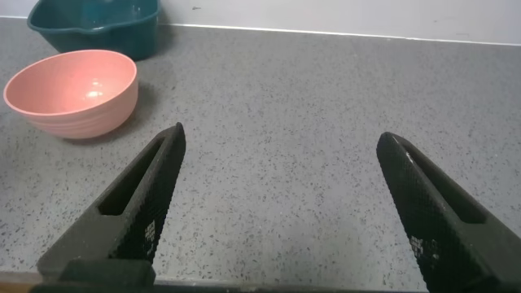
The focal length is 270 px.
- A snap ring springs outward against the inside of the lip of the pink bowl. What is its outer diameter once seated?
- 13.5 cm
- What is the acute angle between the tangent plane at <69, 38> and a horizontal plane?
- 72 degrees
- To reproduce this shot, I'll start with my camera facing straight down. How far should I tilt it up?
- 44 degrees
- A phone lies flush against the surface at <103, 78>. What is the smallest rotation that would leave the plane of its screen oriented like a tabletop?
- 58 degrees
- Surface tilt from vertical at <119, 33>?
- 20 degrees
